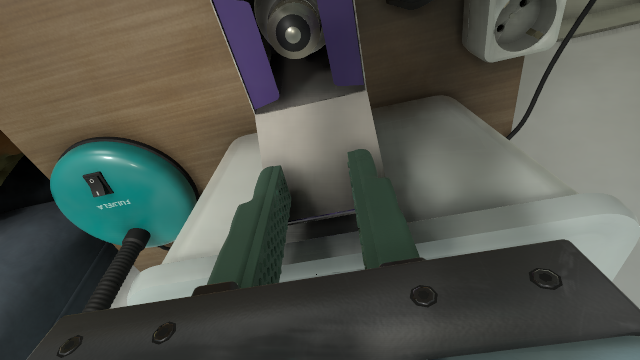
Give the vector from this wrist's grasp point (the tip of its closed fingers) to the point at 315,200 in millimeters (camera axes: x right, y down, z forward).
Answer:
(-1, 12, 7)

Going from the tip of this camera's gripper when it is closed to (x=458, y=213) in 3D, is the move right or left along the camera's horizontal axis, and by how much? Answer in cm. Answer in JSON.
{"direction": "right", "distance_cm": 6.9}

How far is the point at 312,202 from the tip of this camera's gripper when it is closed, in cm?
1.5

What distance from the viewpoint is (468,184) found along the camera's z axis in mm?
171

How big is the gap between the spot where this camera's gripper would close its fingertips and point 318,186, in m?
0.009

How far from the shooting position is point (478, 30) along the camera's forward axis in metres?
0.218

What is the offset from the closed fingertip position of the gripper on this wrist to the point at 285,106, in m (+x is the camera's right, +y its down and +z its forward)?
(-0.018, -0.038, 0.018)

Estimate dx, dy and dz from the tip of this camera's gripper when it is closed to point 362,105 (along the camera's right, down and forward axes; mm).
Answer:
(23, -37, 10)

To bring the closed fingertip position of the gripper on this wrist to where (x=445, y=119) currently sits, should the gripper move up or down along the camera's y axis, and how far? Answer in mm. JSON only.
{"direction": "up", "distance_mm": 43}

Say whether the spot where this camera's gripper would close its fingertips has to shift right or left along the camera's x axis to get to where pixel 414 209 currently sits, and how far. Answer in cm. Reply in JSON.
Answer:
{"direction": "right", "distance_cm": 5.0}

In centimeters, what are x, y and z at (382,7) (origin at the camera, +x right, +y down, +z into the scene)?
(4.6, -12.8, 23.4)

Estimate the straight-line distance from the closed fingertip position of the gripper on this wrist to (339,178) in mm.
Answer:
13

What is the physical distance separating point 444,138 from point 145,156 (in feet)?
0.840

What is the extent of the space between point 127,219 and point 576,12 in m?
0.987

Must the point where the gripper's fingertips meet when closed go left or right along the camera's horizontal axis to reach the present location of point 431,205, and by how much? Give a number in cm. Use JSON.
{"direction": "right", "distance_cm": 5.9}

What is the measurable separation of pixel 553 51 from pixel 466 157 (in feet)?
2.140

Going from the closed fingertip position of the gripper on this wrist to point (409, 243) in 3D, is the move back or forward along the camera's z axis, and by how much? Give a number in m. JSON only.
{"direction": "back", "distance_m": 0.066}

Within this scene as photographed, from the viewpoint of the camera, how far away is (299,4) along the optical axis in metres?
0.149

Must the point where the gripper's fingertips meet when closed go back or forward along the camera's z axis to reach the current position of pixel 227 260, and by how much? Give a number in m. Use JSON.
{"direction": "back", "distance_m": 0.056}

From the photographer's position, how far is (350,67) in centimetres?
15.8
